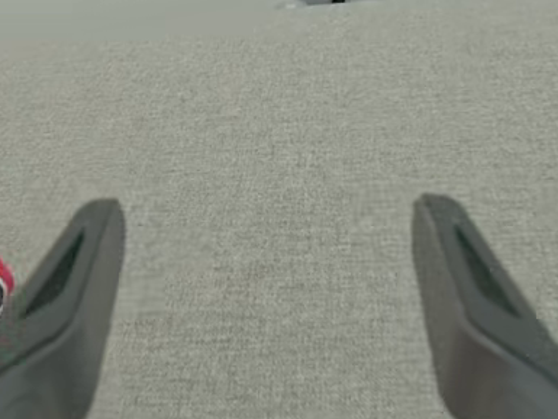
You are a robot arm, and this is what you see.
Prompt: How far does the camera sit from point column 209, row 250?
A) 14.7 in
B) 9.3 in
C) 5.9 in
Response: B) 9.3 in

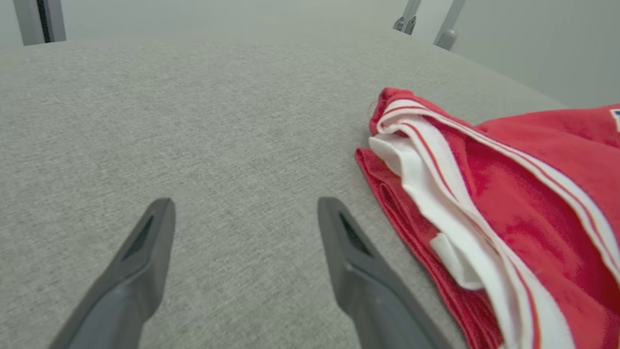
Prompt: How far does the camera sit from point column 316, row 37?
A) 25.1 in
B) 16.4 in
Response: B) 16.4 in

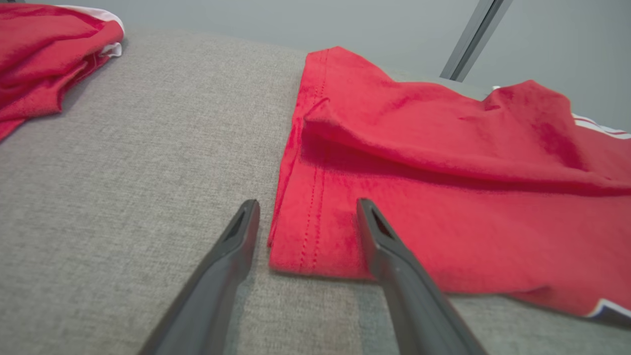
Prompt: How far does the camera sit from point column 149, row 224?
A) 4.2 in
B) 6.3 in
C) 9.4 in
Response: A) 4.2 in

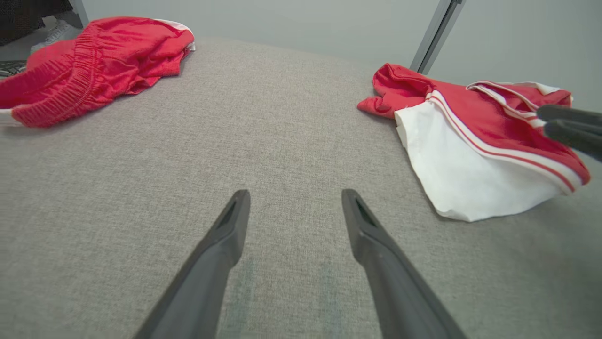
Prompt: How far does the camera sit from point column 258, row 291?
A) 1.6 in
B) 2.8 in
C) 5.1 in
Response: C) 5.1 in

